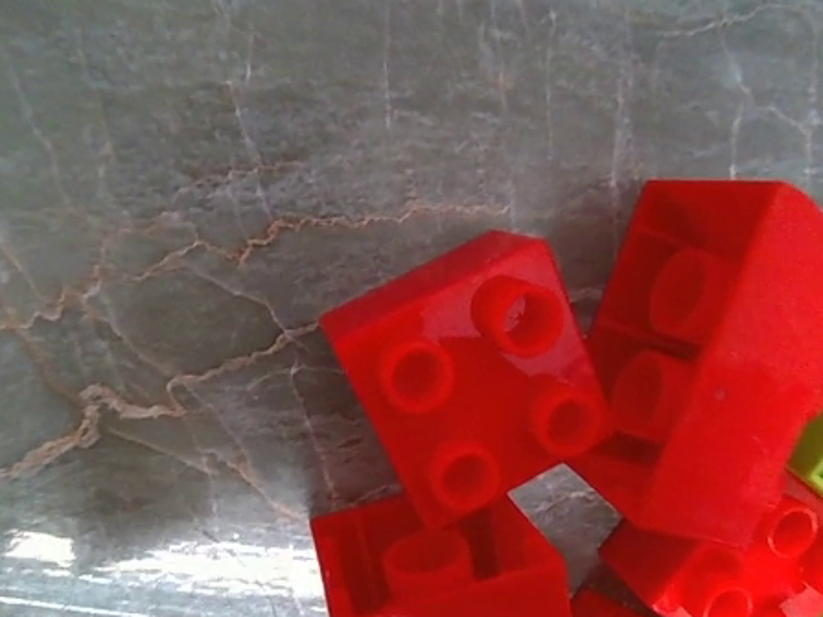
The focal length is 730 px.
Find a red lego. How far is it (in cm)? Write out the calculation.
Position in the image: (464, 360)
Opposite edges: (424, 266), (530, 478)
Span in pixels = √((530 − 424)² + (478 − 266)²) = 237 px
Actual span ≈ 3.4 cm
Distance from the camera = focal length × actual span / span in pixels = 730 × 3.4 / 237 = 10.5 cm
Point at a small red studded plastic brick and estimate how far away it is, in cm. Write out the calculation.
Position in the image: (717, 332)
Opposite edges: (663, 531), (758, 183)
Span in pixels = √((758 − 663)² + (531 − 183)²) = 361 px
Actual span ≈ 4.7 cm
Distance from the camera = focal length × actual span / span in pixels = 730 × 4.7 / 361 = 9.5 cm
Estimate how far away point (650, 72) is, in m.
0.112
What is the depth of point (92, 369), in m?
0.105
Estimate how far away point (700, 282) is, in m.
0.097
